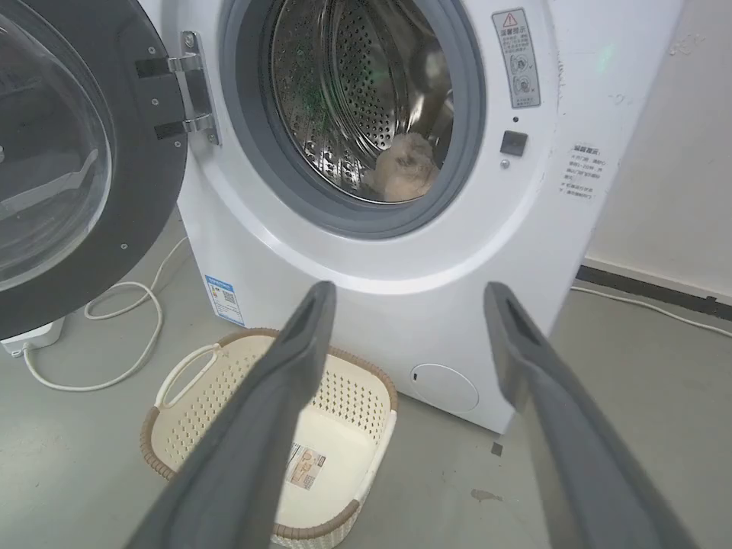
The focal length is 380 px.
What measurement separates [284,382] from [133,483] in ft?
2.200

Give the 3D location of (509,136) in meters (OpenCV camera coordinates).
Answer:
(0.142, -0.137, 0.357)

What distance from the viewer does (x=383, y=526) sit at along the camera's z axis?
52.8 cm

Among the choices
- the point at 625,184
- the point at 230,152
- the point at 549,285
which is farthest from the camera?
the point at 625,184

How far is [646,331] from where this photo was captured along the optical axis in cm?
80.5

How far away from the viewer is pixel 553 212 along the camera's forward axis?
1.172 ft

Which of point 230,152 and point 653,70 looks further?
point 230,152

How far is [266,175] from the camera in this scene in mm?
545

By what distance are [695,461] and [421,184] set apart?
0.661 meters

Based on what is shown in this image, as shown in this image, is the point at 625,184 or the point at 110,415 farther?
the point at 625,184

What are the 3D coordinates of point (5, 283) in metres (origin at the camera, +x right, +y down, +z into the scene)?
(-0.364, 0.009, 0.392)

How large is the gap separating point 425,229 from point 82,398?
694 mm

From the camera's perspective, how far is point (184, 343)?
80.0 centimetres

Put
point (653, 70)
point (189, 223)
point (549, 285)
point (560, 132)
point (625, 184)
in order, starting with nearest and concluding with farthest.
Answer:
point (653, 70), point (560, 132), point (549, 285), point (189, 223), point (625, 184)

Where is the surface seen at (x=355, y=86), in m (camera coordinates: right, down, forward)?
(-0.022, -0.408, 0.808)

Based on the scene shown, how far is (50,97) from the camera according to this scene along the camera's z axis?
1.170 feet

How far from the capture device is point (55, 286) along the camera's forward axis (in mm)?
477

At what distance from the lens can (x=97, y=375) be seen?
74.4 cm

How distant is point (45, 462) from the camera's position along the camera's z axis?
61.0cm

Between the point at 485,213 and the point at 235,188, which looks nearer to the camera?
the point at 485,213

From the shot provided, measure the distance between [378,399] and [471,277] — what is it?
9.68 inches

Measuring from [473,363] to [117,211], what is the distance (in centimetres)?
51.2

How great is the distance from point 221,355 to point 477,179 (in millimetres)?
459
